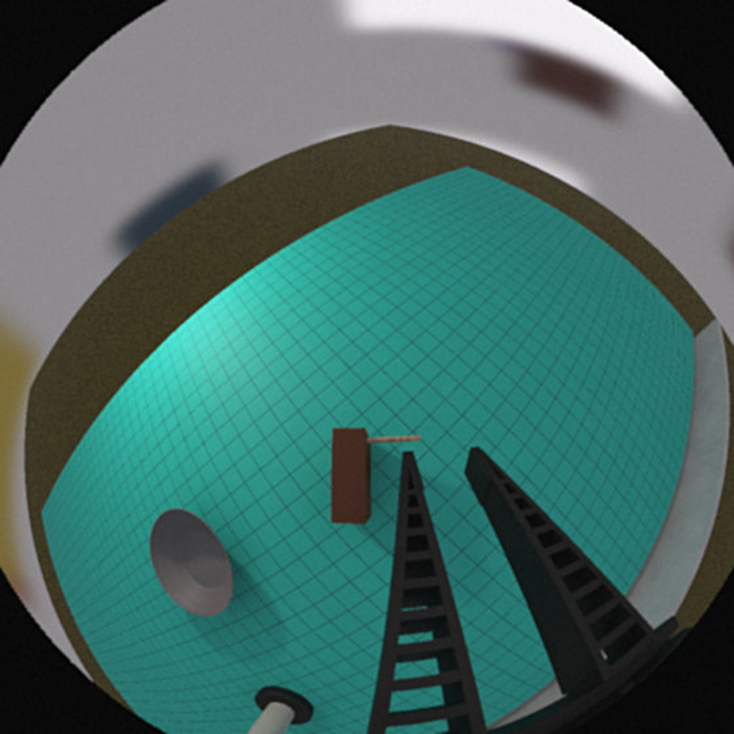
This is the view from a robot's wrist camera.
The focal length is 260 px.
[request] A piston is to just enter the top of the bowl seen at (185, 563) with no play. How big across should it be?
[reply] Approx. 15.9 cm.
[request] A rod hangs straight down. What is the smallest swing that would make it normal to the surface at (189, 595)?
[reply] Approx. 49°.
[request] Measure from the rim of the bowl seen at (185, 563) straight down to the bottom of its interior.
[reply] Approx. 3.9 cm.
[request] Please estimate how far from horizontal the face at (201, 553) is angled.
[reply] Approx. 0°.
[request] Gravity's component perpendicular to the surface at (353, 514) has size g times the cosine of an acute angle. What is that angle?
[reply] Approx. 0°.
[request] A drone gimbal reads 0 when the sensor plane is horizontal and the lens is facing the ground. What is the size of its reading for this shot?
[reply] Approx. 27°.
